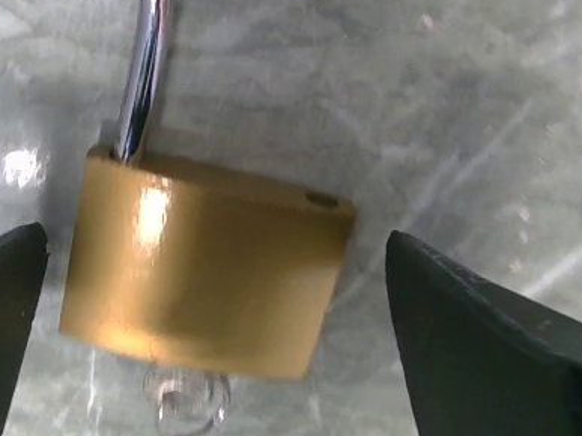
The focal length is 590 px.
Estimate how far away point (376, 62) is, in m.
0.14
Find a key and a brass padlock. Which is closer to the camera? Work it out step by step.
Key: at (187, 399), depth ≈ 17.7 cm
Brass padlock: at (203, 283), depth ≈ 14.1 cm
Comparison: 14.1 < 17.7
Closer: brass padlock
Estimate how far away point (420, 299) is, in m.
0.12
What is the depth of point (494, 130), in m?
0.15
